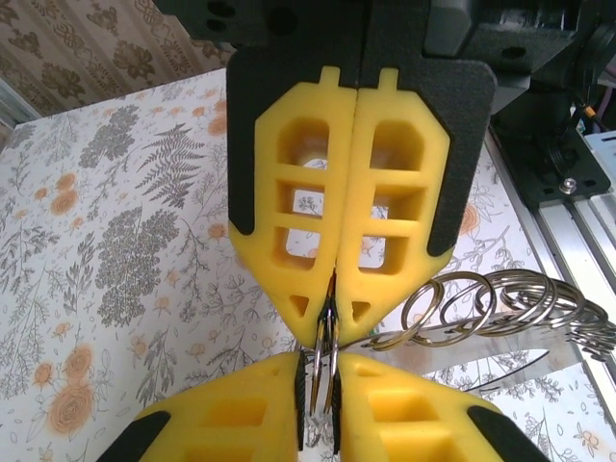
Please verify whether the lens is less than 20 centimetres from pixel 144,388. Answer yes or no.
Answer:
no
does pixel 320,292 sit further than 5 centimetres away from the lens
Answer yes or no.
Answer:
yes
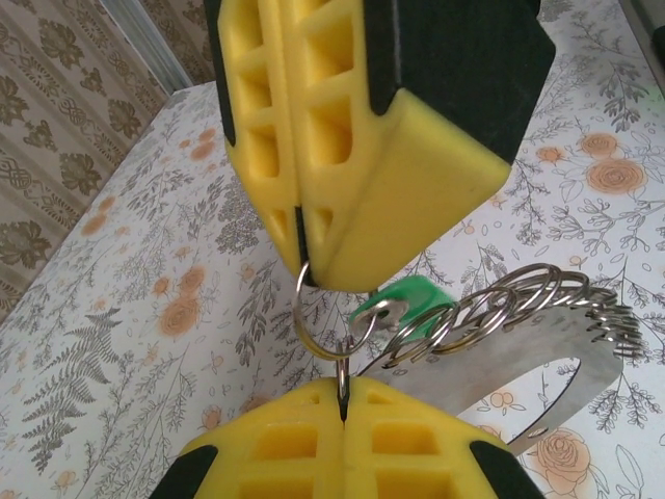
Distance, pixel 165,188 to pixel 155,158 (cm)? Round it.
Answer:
10
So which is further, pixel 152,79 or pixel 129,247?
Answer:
pixel 152,79
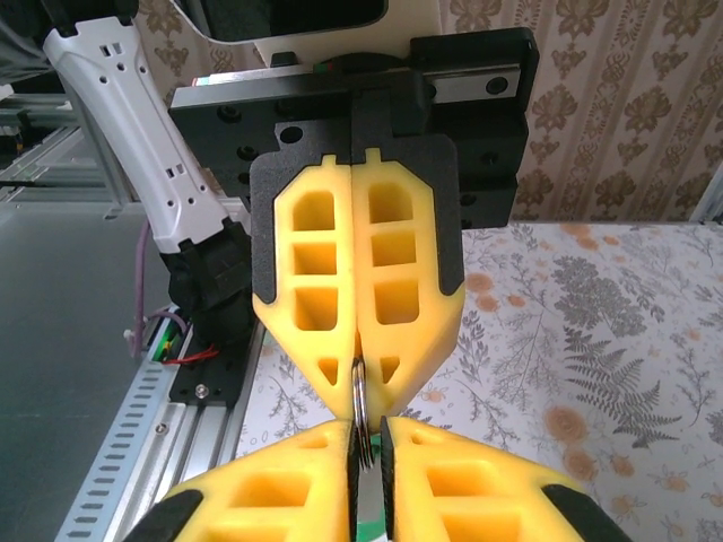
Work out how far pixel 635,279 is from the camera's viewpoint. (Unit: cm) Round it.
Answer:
60
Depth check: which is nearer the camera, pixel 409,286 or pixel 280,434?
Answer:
pixel 409,286
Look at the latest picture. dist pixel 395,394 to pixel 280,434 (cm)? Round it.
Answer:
36
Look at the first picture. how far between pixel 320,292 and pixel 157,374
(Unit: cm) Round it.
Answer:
31
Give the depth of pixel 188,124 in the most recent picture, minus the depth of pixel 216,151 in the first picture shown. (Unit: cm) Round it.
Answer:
-36
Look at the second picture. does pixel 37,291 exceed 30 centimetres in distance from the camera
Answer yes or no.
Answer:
yes
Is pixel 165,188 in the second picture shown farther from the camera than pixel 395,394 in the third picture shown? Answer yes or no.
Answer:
yes
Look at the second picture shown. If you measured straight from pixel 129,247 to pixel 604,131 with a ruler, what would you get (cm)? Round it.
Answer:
52
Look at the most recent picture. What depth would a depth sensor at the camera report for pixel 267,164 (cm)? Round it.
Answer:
11
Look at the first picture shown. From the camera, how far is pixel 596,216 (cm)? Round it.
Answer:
32
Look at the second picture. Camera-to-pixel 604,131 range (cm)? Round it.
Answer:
35
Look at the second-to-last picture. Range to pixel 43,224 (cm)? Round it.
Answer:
57
